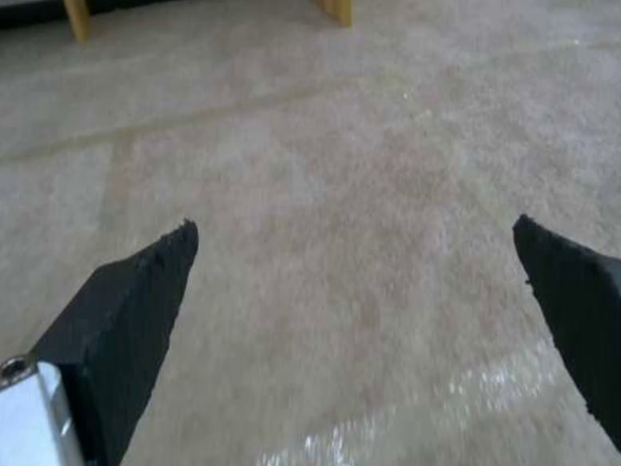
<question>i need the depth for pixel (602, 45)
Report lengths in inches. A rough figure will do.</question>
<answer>36</answer>
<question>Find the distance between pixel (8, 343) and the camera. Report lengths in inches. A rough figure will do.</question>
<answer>19</answer>
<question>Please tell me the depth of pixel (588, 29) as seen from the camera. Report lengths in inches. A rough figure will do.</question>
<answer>39</answer>
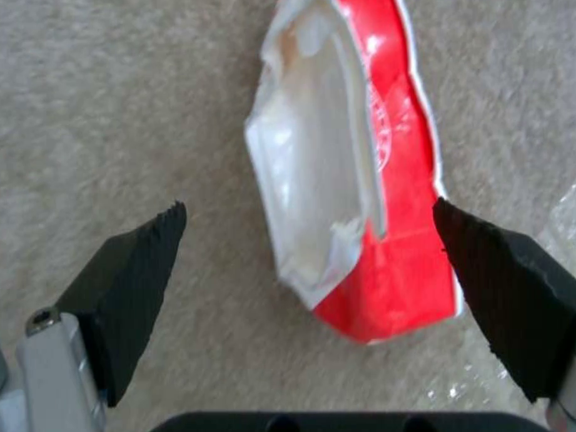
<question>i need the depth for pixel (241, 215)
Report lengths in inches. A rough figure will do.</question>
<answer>6</answer>
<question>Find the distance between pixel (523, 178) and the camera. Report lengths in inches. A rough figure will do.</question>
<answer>8</answer>
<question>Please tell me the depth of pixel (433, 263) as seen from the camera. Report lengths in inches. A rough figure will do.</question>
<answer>6</answer>
